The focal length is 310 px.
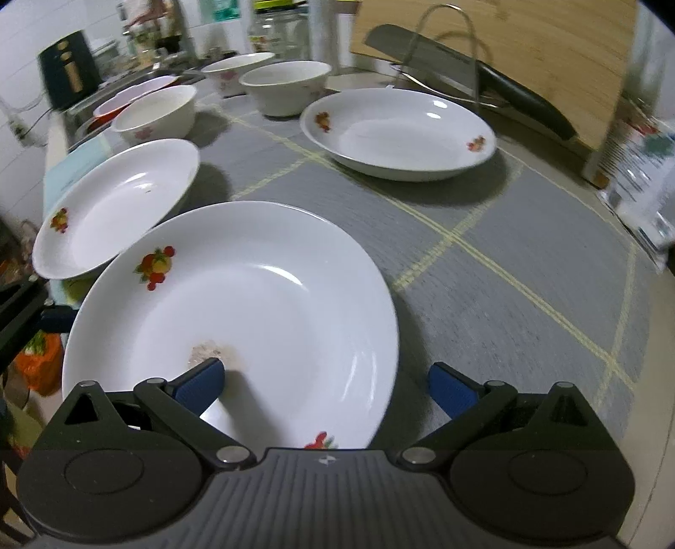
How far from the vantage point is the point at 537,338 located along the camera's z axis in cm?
16.0

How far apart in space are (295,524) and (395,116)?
1.179ft

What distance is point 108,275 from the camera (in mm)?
160

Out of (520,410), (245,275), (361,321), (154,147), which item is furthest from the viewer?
(154,147)

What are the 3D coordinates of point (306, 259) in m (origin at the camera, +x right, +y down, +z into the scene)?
(-0.017, -0.008, 0.175)

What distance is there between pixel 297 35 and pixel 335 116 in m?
0.319

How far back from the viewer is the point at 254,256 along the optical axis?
18.6 cm

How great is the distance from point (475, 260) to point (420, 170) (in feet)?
0.239

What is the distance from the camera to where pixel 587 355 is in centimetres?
14.9

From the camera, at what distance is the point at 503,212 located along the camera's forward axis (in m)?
0.229

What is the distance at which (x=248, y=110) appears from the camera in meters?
0.365

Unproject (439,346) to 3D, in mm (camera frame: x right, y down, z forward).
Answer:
(55, 38, 161)

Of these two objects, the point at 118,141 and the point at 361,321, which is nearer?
the point at 361,321

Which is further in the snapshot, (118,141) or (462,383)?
(118,141)

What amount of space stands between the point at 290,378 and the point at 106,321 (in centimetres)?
12.0

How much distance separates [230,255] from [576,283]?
0.243m

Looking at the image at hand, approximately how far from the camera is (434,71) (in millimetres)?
309

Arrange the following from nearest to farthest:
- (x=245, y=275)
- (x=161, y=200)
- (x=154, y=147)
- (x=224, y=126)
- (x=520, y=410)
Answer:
(x=520, y=410), (x=245, y=275), (x=161, y=200), (x=154, y=147), (x=224, y=126)

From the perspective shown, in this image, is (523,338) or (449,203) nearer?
(523,338)

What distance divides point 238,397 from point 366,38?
448 mm

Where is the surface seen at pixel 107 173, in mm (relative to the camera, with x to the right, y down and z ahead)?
(-245, -112, 260)

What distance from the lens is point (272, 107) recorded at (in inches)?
12.63

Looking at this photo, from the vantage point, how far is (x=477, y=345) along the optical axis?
160mm
